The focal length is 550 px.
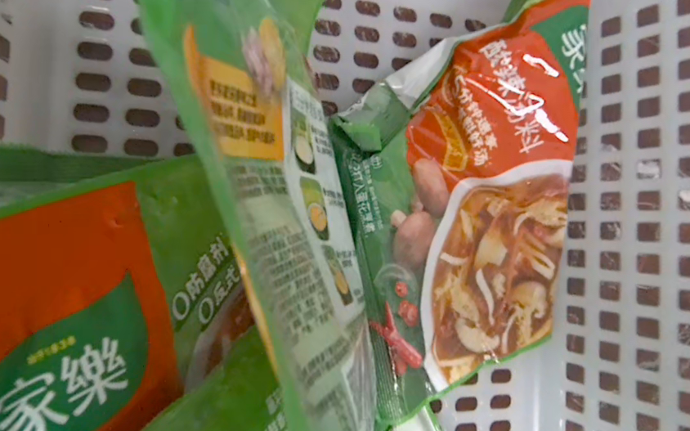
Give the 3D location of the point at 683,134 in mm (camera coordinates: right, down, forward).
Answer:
(115, -26, 188)

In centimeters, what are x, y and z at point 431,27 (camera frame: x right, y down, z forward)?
(3.4, -7.0, 21.6)

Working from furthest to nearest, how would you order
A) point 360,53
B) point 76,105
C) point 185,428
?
point 360,53
point 76,105
point 185,428

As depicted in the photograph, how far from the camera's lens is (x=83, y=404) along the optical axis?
122mm

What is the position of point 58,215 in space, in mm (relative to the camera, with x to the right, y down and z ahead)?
(-63, 0, 120)

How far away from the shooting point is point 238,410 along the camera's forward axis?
151mm

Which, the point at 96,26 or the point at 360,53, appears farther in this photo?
the point at 360,53

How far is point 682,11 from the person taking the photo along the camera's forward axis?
188 millimetres

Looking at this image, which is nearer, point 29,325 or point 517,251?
point 29,325

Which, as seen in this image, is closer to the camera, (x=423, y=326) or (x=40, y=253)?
(x=40, y=253)

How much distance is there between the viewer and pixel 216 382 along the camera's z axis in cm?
15.0

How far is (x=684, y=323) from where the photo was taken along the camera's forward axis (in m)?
0.187

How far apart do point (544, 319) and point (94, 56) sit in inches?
7.01

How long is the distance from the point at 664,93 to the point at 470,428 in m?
0.138

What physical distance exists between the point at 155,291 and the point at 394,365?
82mm

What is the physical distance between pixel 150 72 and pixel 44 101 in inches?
1.32

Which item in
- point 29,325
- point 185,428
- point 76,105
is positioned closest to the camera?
point 29,325

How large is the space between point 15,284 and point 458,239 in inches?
5.17

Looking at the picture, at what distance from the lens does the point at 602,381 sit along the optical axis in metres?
0.210

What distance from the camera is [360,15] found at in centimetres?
20.7

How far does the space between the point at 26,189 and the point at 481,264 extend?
0.456ft

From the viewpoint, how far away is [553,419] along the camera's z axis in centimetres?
22.6

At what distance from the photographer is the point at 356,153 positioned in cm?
18.8
